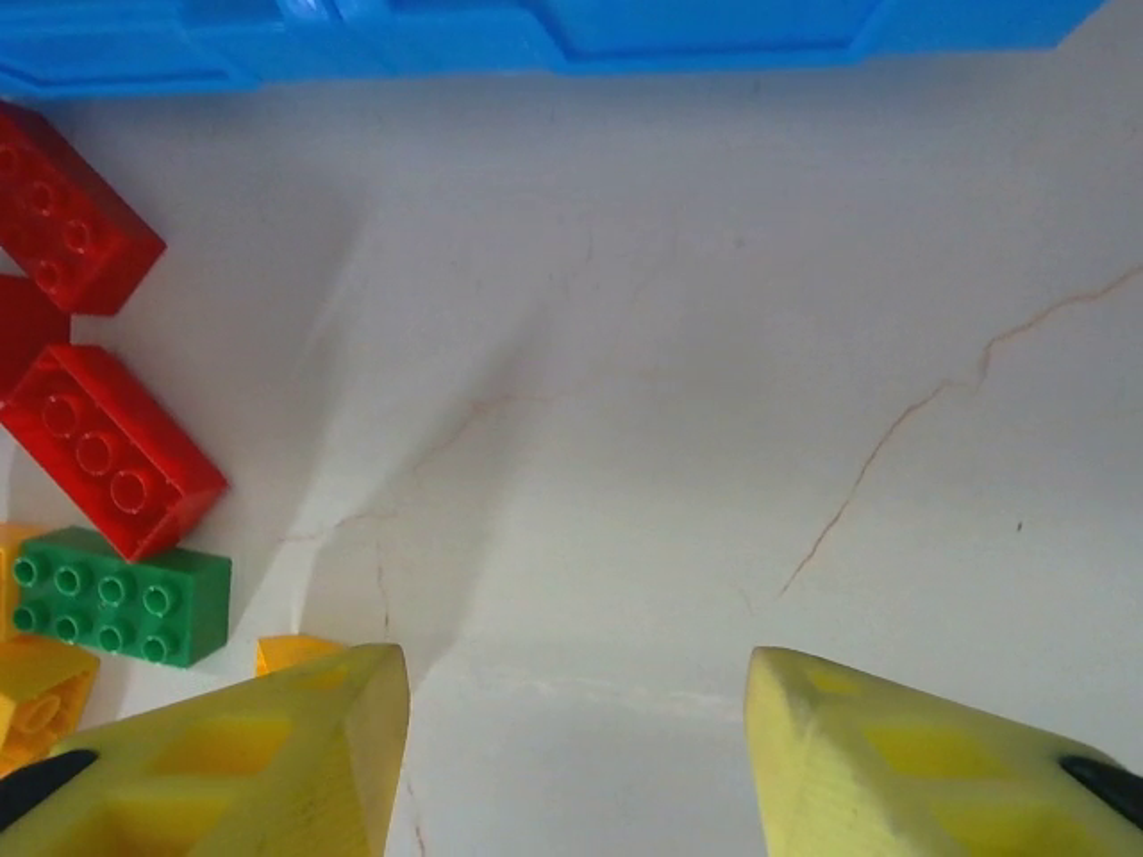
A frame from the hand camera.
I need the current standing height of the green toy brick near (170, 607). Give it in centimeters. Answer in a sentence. It stands 2.4 cm high.
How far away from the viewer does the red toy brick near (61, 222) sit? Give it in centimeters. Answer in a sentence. I'd say 20.7 cm.
